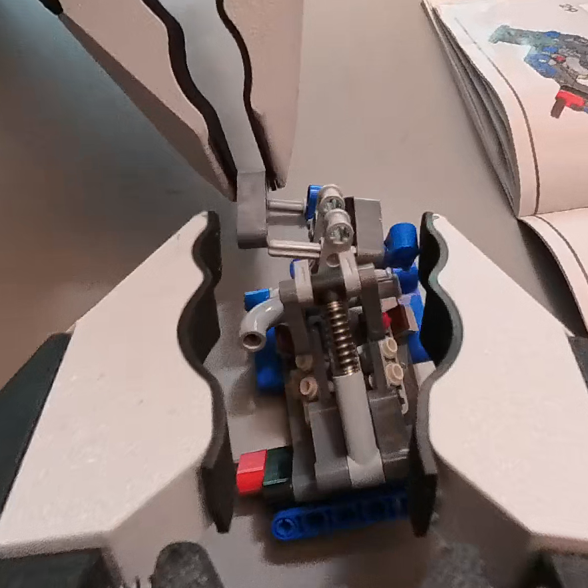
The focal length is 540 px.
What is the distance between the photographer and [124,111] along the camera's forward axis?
23.0 cm

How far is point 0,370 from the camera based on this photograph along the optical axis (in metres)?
0.181

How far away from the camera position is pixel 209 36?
25.2cm

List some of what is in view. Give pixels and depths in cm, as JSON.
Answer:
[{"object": "beam", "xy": [252, 213], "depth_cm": 14.4}]

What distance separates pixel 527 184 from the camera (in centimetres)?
20.3

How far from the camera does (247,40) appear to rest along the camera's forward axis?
0.135 metres

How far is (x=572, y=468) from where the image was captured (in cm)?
6.9

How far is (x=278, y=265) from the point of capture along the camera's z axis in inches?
7.85
